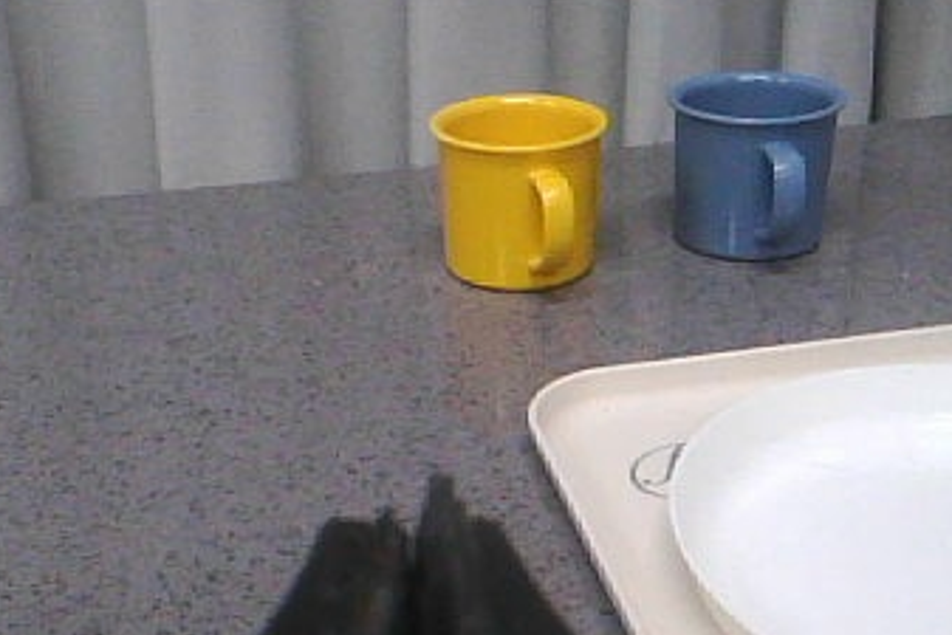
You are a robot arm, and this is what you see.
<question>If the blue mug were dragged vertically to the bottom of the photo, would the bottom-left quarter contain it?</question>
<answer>no</answer>
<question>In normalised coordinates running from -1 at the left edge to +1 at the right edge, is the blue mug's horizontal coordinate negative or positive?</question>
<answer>positive</answer>
